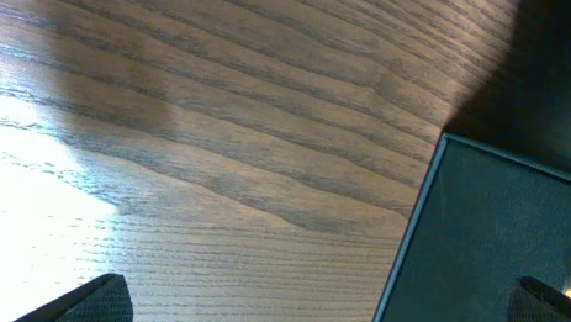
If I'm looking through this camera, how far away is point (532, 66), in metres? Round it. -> 0.21 metres
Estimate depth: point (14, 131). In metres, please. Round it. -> 0.13 metres
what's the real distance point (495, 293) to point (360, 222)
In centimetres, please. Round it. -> 7 centimetres
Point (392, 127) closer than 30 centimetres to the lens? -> yes
